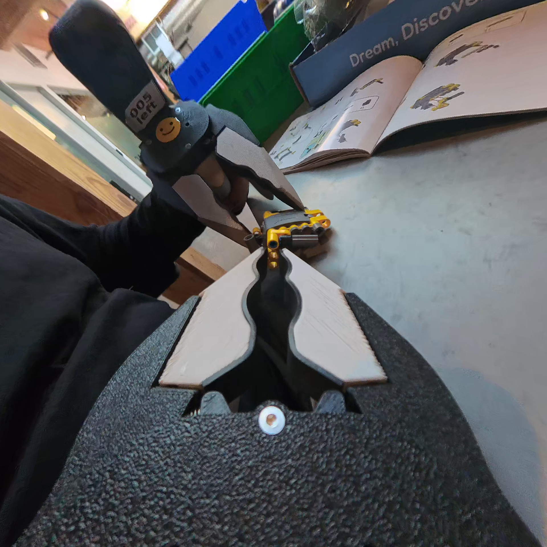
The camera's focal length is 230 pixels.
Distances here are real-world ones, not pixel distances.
Going straight from the spot at <341, 198> to the spot at <252, 182> covers 9.0 cm.
The real-world distance between the spot at <204, 312> and the spot at <218, 464> is approximately 5.0 cm.
From the viewpoint of this photo, the spot at <341, 198> is 18.9 cm away.
